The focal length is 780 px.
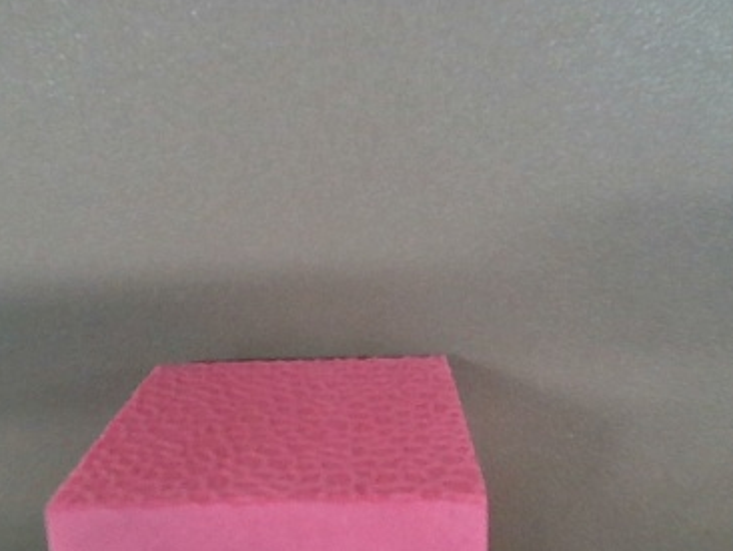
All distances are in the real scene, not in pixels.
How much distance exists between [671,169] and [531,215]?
2.9 cm

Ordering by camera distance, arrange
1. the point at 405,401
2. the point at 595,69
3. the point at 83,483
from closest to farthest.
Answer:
the point at 83,483 < the point at 405,401 < the point at 595,69

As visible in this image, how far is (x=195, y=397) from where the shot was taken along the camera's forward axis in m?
0.139

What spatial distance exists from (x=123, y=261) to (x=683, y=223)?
11.7 centimetres

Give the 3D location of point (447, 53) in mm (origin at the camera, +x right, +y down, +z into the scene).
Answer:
(16, -44, 156)

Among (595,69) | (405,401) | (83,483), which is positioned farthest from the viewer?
(595,69)

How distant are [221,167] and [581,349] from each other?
84 millimetres

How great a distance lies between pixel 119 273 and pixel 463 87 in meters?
0.083

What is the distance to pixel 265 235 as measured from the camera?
16.5cm

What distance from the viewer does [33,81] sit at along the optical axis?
0.165m

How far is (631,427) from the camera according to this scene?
0.535 ft

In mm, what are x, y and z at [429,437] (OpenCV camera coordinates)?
(10, 25, 118)

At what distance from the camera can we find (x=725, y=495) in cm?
16.3

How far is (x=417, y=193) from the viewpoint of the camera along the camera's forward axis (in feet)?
0.526

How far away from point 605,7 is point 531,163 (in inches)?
1.28

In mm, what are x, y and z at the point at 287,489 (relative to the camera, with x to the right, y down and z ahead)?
(-11, 28, 101)

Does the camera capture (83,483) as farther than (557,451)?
No

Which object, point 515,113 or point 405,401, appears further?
point 515,113

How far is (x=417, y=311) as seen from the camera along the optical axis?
16.4 cm

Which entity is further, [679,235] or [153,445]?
[679,235]

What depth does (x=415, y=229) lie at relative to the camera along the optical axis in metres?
0.162

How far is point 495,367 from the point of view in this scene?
0.164 metres

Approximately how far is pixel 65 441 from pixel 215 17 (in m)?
0.100
